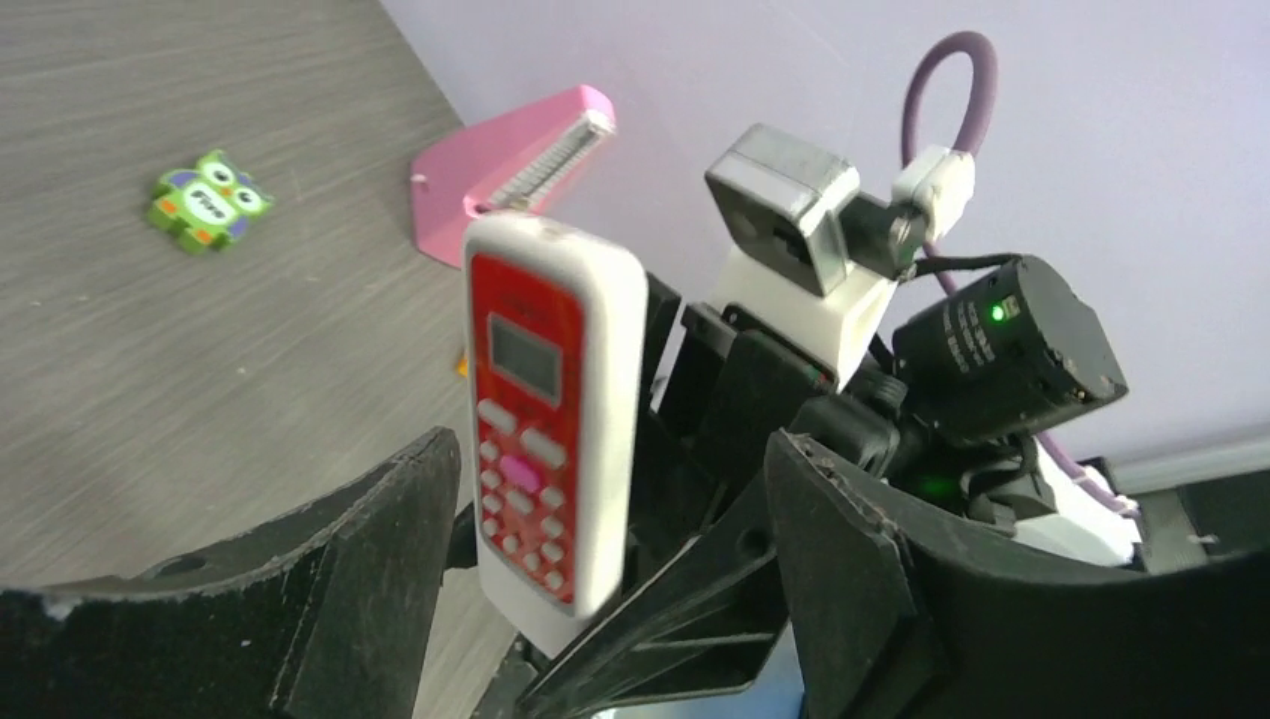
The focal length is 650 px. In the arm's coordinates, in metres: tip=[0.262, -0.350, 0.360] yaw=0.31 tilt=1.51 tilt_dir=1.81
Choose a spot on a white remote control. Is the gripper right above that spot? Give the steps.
White remote control: at (557, 283)
Spot straight below the gripper: (592, 452)
Offset right in the image ≈ -0.032 m
Offset up in the image ≈ 0.022 m
Image right, in the arm's axes = (cos(yaw), sin(yaw)) = (cos(0.31), sin(0.31)) = (0.952, 0.305)
Image up, in the arm's axes = (-sin(yaw), cos(yaw)) = (-0.305, 0.952)
Move = offset right × image right + offset up × image up = -0.032 × (0.952, 0.305) + 0.022 × (-0.305, 0.952) = (-0.037, 0.011) m
Target = tip + move = (0.262, -0.350) + (-0.037, 0.011) = (0.225, -0.339) m
Length of the move = √((-0.037)² + 0.011²) = 0.039 m
Lined up (within 0.02 m)? 0.039 ≥ 0.02, so no
